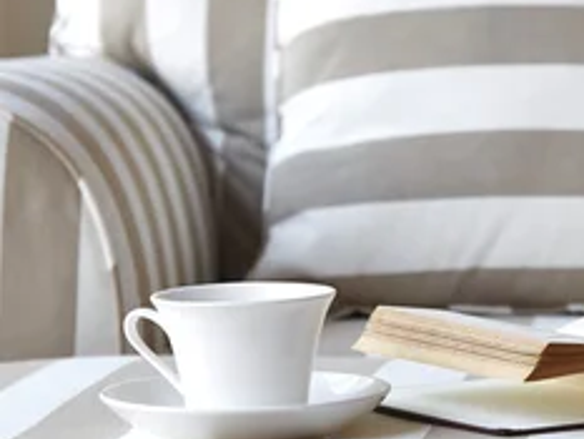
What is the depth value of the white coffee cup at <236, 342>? 171.6 centimetres
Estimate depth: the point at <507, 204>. 223.2 centimetres
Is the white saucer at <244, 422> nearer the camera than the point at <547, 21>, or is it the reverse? The white saucer at <244, 422>
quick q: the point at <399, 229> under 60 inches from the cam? No
